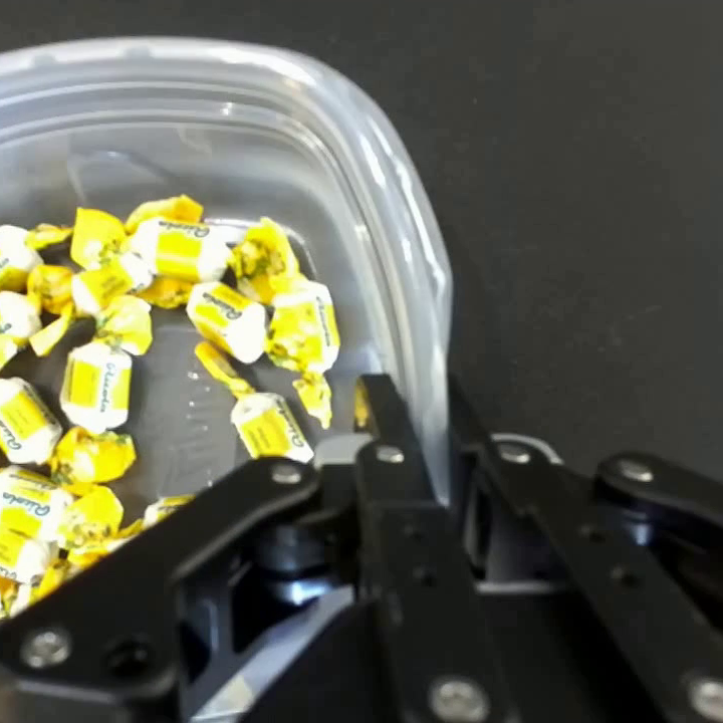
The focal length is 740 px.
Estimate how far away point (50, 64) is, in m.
0.195
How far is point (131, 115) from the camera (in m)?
0.203
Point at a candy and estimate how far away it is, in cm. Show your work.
Pixel: (229, 317)
Edge pixels: (189, 298), (265, 341)
Apparent size = sqrt((265 - 189)^2 + (341 - 298)^2) = 87 px
Physical size ≈ 2.4 cm
Depth = focal length * physical size / apparent size = 740 * 2.4 / 87 = 20.4 cm
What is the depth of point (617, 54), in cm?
20.2
